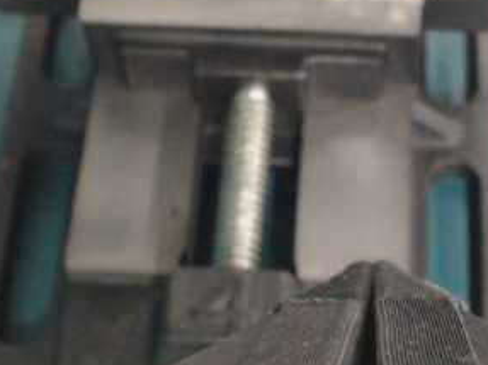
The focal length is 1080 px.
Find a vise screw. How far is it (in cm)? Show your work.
Location: (240, 179)
Edge pixels: (221, 171), (268, 176)
Apparent size = sqrt((268 - 221)**2 + (176 - 171)**2) = 47 px
Real size ~ 1.3 cm
Distance = focal length * real size / apparent size = 1080 * 1.3 / 47 = 29.9 cm
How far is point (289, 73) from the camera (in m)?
0.308
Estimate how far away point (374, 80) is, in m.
0.315
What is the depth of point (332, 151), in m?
0.314
